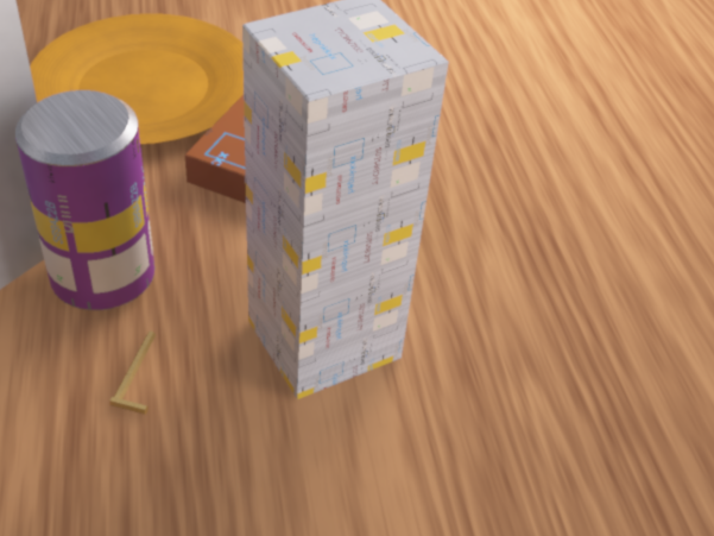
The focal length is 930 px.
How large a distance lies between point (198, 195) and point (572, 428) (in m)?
0.29

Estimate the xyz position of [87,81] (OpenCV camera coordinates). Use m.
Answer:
(-0.214, -0.148, 0.726)

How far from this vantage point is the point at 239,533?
46.9 centimetres

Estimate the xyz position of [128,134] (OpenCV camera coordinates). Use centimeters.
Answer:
(-12.3, -7.2, 49.6)

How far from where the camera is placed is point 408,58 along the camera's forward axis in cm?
40.8

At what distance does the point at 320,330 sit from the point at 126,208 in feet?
0.43

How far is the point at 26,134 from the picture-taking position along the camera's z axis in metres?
0.49

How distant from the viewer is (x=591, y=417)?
1.758 feet

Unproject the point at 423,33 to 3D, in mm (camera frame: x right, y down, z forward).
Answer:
(57, -203, 811)

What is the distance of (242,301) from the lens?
0.58 meters

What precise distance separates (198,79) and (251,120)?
306mm

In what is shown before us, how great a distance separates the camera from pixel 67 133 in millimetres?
490

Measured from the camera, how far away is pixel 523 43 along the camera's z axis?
0.81 meters

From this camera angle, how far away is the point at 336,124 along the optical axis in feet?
1.31

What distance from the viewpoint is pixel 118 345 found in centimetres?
54.7
